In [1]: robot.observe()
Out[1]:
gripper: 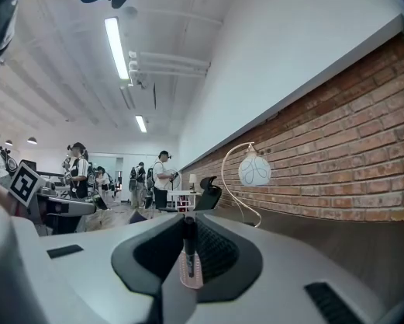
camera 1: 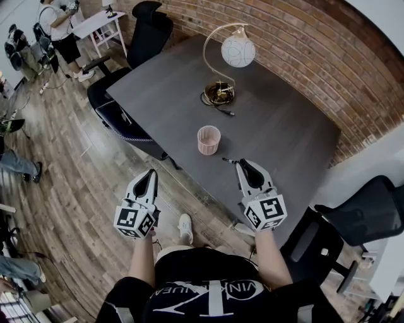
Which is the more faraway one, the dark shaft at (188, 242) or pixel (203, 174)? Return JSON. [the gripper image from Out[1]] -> {"value": "pixel (203, 174)"}
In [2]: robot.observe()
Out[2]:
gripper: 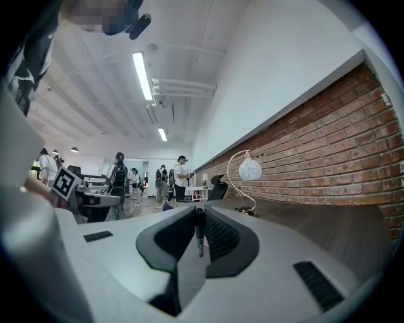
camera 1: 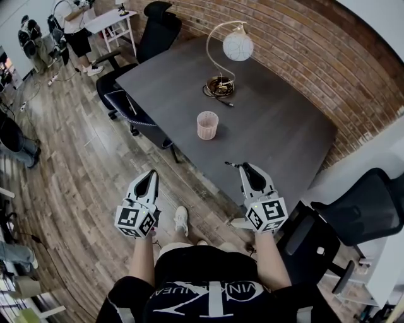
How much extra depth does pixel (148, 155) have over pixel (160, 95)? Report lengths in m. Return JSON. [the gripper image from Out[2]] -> {"value_m": 3.06}
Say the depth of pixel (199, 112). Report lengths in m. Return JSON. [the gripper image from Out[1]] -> {"value_m": 2.14}
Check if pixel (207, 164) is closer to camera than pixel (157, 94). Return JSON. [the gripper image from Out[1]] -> {"value": true}
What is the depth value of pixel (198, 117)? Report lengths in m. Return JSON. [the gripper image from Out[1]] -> {"value_m": 2.23}
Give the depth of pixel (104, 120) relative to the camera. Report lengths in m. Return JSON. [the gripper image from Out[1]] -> {"value_m": 4.11}
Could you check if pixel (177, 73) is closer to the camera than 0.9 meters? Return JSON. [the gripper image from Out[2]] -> {"value": false}
